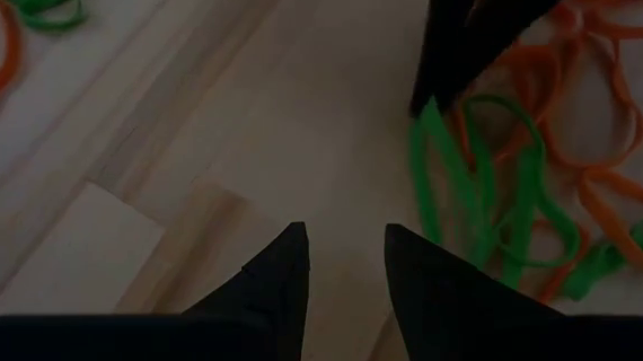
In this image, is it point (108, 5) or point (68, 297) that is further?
point (108, 5)

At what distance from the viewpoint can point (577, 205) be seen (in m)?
0.147

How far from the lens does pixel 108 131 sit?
15.8 cm

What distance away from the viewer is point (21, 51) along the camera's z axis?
17.0 centimetres

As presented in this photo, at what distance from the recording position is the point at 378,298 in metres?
0.138

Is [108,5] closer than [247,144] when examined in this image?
No

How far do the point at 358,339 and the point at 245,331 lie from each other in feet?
0.329

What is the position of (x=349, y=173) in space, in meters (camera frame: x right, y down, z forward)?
(0.011, -0.003, 0.152)

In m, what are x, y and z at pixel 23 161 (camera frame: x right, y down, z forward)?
(-0.129, -0.008, 0.154)

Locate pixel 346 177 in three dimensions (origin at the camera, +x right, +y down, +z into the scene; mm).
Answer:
(10, -1, 152)

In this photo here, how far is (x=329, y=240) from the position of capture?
0.144 metres

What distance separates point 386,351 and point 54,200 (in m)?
0.146

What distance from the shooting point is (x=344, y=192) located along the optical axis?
0.492 ft

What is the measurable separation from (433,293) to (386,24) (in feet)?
0.458

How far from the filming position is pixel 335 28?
0.173 meters

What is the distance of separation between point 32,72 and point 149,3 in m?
0.063

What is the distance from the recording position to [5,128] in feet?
0.521

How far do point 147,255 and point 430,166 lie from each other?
120 mm

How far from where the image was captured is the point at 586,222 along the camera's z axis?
0.476 feet

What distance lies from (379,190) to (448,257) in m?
0.069

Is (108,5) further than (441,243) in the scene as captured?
Yes
